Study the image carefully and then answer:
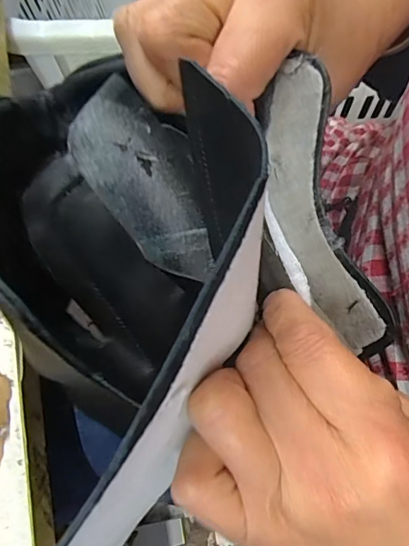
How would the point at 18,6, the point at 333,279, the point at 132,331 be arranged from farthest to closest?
the point at 18,6 → the point at 132,331 → the point at 333,279

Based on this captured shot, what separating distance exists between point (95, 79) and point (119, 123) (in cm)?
3.4

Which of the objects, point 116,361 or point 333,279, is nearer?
point 333,279

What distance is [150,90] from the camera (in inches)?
7.77

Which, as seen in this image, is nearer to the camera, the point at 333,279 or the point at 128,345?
the point at 333,279

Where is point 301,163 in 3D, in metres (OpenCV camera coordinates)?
(0.039, -0.043, 0.184)

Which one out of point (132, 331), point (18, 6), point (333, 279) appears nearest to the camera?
point (333, 279)

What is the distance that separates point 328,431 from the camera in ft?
0.455

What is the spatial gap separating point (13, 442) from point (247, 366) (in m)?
0.212

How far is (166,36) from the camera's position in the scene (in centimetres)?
17.4

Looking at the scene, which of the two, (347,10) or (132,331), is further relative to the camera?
(132,331)

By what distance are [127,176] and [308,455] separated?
132 millimetres

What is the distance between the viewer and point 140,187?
199 mm

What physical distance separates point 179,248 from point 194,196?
0.025m

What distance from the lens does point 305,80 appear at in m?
0.182

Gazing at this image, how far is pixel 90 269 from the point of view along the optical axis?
21.9cm

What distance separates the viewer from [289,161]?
0.188 meters

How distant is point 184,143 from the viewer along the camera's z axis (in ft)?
0.675

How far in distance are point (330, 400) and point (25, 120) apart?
0.185 meters

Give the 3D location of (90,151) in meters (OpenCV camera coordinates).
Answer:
(-0.046, -0.049, 0.194)

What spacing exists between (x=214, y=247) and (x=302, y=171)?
0.050 m

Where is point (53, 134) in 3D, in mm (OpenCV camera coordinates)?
(-73, -66, 234)

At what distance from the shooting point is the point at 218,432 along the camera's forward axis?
5.43 inches
